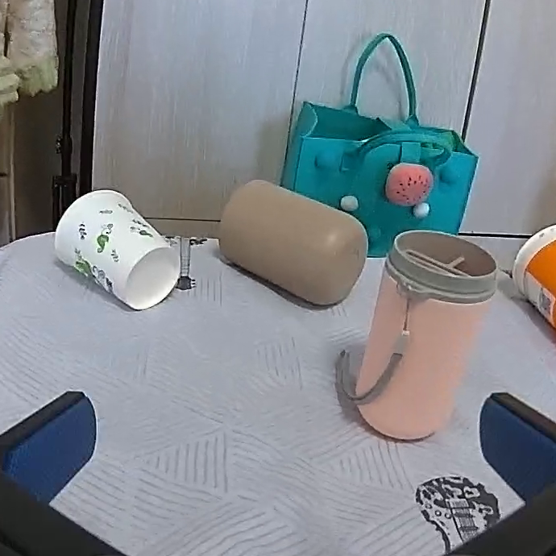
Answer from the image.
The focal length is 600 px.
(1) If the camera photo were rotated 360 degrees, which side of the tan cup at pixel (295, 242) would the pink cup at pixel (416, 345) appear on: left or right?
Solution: right
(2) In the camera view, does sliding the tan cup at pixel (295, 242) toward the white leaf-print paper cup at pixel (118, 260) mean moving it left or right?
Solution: left
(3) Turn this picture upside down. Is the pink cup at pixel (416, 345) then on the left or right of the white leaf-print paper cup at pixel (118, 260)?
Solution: left
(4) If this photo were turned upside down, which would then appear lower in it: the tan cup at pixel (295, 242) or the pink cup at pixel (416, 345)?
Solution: the tan cup
